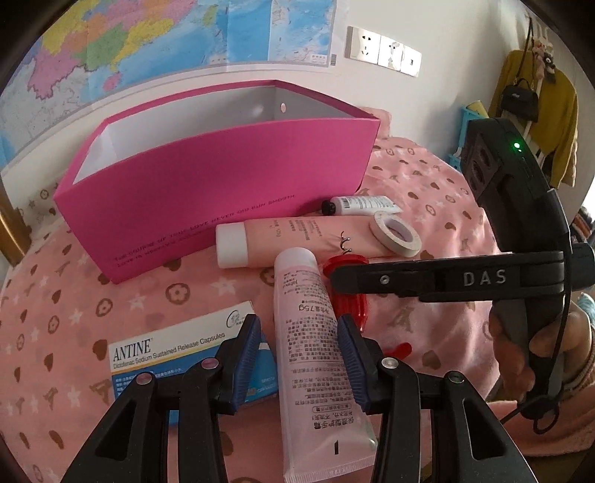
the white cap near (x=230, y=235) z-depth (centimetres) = 16.8
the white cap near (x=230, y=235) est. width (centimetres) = 2.3
